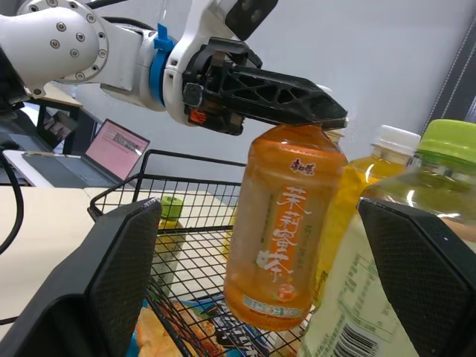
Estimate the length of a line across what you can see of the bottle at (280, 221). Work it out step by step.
Physical size: about 12.3 cm
Edge pixels: (256, 326), (304, 126)
Size in the image = sqrt((304 - 256)^2 + (326 - 126)^2) = 206 px
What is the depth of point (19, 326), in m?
0.05
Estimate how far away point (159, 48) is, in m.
0.23
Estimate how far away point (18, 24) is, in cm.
19.8
